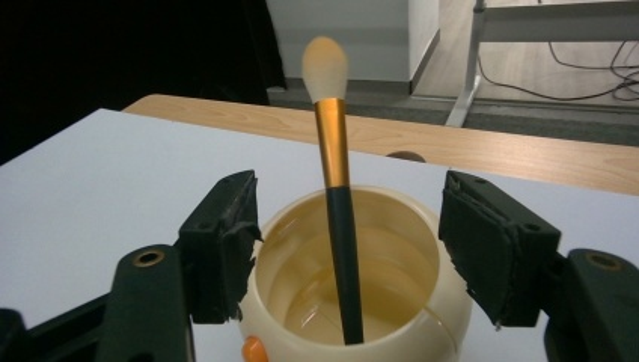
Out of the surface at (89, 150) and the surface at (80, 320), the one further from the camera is the surface at (89, 150).
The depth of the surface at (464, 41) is 2.07 m.
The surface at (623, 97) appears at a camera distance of 1.39 m.
